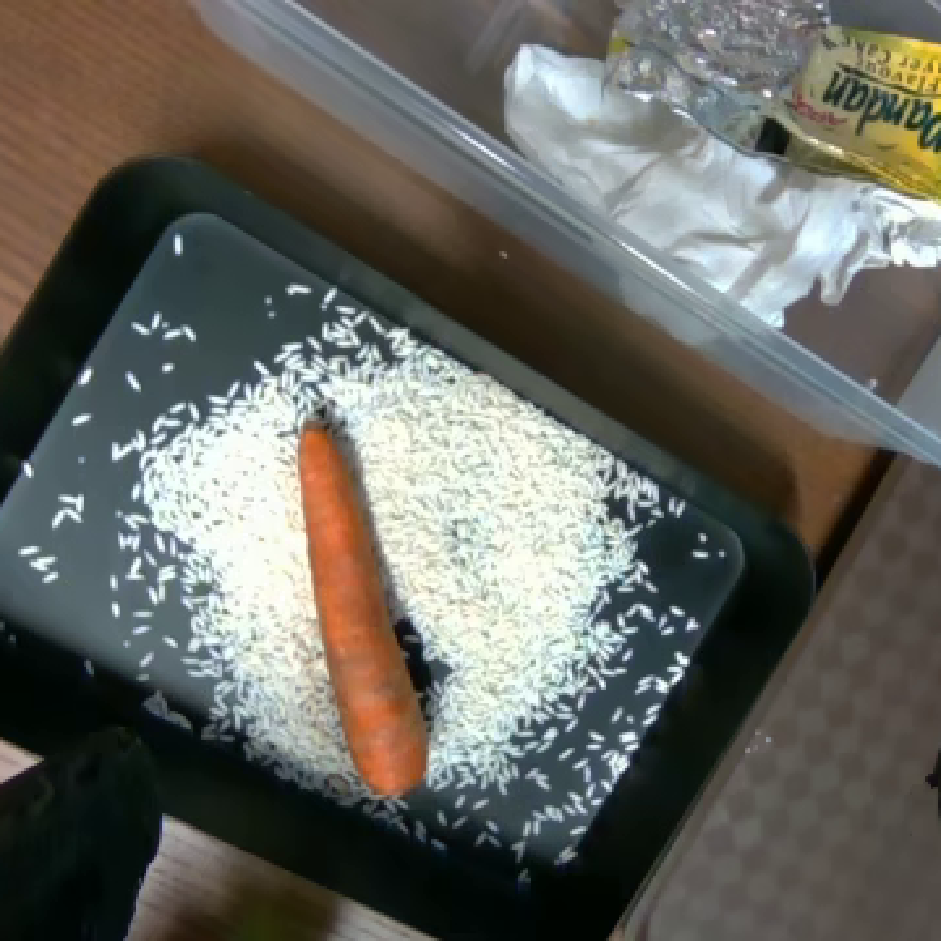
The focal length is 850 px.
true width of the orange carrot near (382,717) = 2.2 cm.
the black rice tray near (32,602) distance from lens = 29.6 cm.
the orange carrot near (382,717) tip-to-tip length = 12.9 cm.
